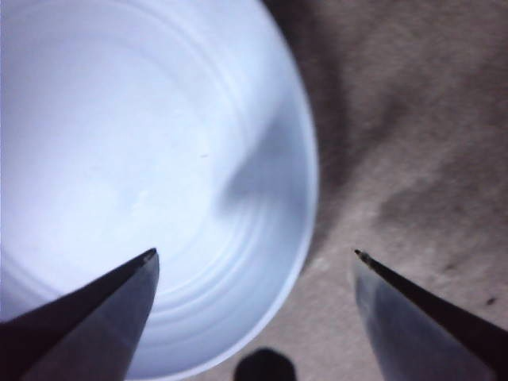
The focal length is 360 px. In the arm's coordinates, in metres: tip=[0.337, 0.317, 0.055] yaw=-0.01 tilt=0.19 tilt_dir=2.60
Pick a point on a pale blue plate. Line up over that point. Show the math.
Pale blue plate: pixel (119, 159)
Spot straight below the gripper: (272, 244)
Offset right in the image ≈ -0.070 m
Offset up in the image ≈ 0.030 m
Image right, in the arm's axes = (cos(yaw), sin(yaw)) = (cos(-0.01), sin(-0.01)) = (1.000, -0.010)
Image up, in the arm's axes = (-sin(yaw), cos(yaw)) = (0.010, 1.000)
Move = offset right × image right + offset up × image up = -0.070 × (1.000, -0.010) + 0.030 × (0.010, 1.000) = (-0.070, 0.031) m
New position = tip + move = (0.337, 0.317) + (-0.070, 0.031) = (0.267, 0.348) m
Distance to move = √((-0.070)² + 0.031²) = 0.077 m
Lined up already (within 0.02 m)? 0.077 ≥ 0.02, so no
